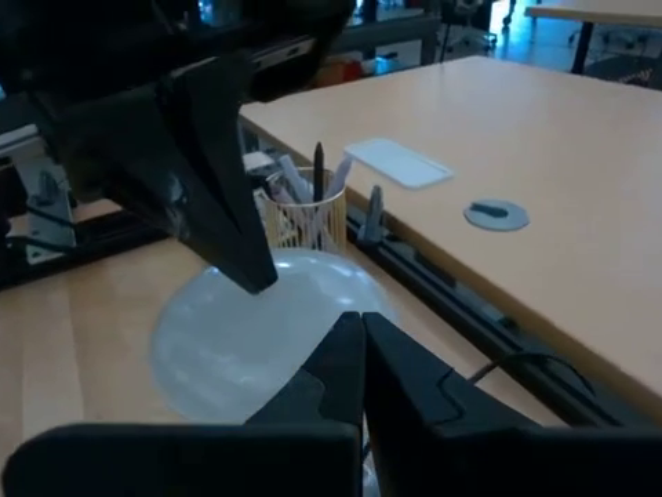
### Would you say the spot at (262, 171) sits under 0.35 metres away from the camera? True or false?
false

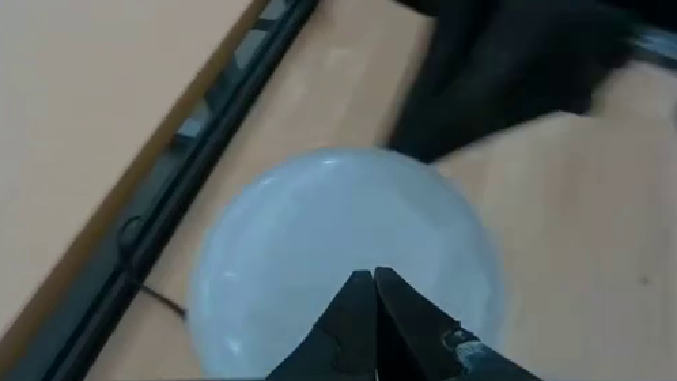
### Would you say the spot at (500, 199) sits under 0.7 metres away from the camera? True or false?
true

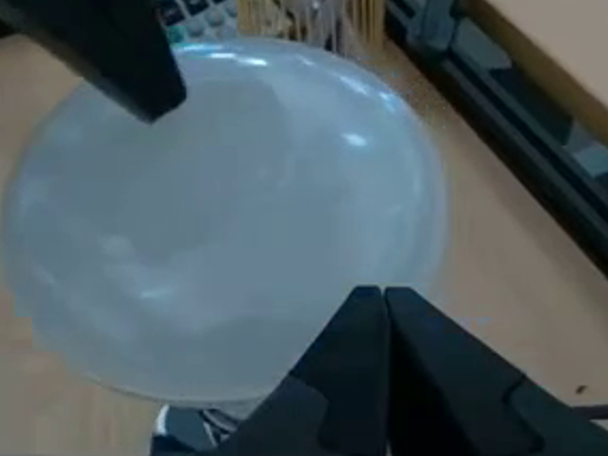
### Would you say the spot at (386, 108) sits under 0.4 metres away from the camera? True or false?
true

